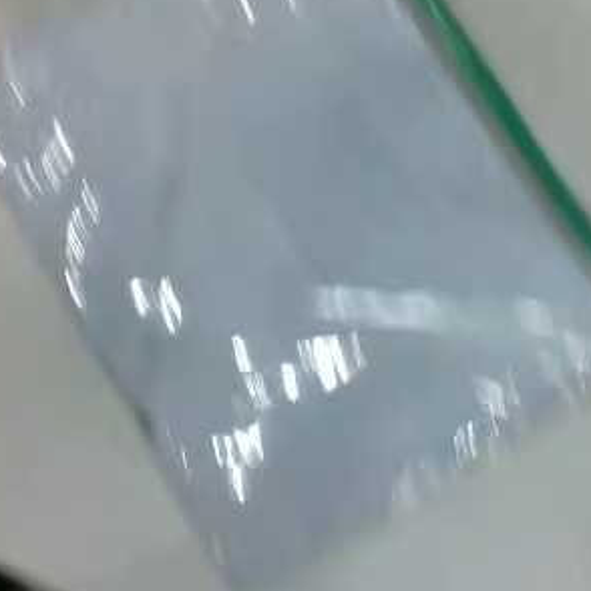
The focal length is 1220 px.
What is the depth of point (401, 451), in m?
0.569
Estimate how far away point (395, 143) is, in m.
0.588
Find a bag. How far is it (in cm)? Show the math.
Location: (302, 234)
Edges: (86, 340), (502, 87)
Size in pixels = √((502 − 86)² + (340 − 87)²) = 487 px
Physical size ≈ 23.5 cm
Depth = focal length × physical size / size in pixels = 1220 × 23.5 / 487 = 58.9 cm
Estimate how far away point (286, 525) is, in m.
0.573
